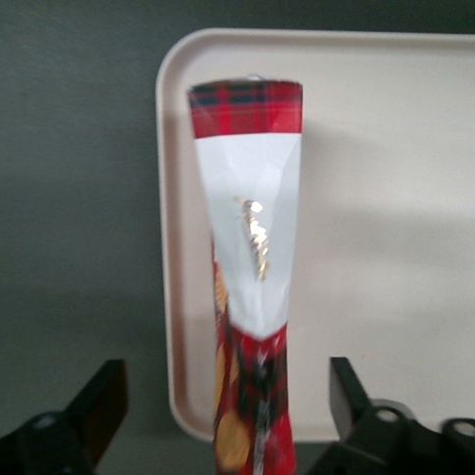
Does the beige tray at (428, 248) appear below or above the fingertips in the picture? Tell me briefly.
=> In the picture, the beige tray at (428, 248) is above the fingertips.
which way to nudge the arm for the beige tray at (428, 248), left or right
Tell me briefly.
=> I'd say right.
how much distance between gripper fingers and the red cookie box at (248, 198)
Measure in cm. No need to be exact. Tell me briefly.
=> The red cookie box at (248, 198) is 7 cm away.
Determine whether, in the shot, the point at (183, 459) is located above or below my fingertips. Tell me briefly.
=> In the shot, the point at (183, 459) is below the fingertips.
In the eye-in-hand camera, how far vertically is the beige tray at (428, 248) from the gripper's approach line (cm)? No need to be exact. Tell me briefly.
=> Go 3 cm up.
